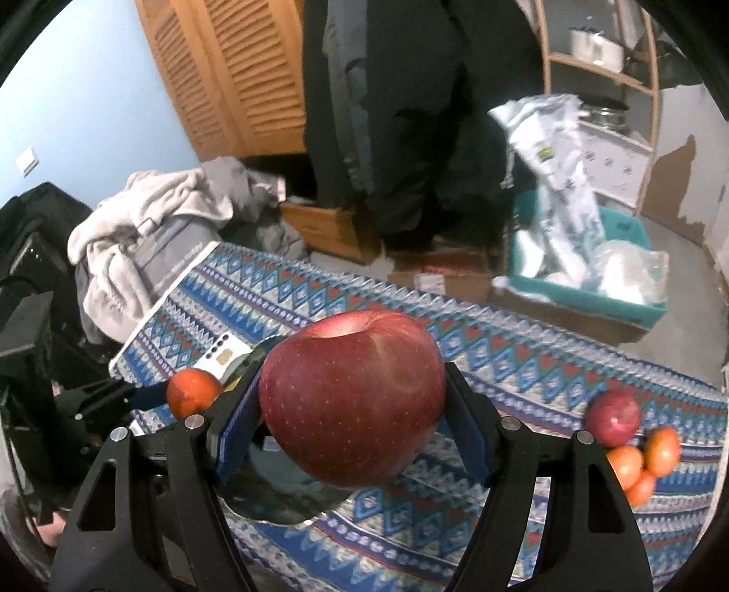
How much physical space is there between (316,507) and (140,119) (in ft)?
4.278

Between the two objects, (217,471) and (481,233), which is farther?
(481,233)

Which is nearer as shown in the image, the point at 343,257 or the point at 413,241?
the point at 413,241

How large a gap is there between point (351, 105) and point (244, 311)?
0.426 metres

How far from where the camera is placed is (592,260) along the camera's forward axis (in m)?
0.367

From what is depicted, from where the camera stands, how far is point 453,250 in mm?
767

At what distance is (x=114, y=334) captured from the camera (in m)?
0.458

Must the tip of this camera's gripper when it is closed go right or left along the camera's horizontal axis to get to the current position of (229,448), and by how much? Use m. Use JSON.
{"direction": "left", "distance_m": 0.037}

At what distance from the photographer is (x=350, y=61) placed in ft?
1.221

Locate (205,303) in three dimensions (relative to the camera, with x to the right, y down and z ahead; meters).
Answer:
(-0.283, 0.017, 0.491)

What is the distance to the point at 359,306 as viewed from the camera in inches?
15.89

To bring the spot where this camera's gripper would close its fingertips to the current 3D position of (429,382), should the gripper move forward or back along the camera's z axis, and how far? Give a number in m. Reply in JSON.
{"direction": "back", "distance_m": 0.046}

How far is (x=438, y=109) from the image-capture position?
0.378m

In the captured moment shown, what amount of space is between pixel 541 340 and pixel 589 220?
1.065 feet

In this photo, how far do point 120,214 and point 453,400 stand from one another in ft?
2.392

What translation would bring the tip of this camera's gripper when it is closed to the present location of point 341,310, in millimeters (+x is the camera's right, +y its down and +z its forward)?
(-17, -14, 278)

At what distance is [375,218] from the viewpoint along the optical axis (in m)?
0.574

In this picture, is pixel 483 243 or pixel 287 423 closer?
pixel 287 423

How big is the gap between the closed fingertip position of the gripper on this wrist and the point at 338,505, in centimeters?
20.8

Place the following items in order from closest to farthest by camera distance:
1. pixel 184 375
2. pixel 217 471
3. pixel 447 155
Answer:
pixel 217 471 → pixel 184 375 → pixel 447 155

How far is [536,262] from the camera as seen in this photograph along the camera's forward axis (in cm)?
43.9

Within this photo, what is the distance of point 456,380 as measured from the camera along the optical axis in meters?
0.093

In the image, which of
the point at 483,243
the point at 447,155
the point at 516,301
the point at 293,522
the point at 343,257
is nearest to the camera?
the point at 293,522

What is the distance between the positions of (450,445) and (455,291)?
0.471 m

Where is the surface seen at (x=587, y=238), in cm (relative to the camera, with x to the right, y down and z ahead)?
(41.9, -9.9, 36.3)

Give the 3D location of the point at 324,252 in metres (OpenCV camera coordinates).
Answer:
(-0.104, -0.153, 1.020)

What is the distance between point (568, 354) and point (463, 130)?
0.429 meters
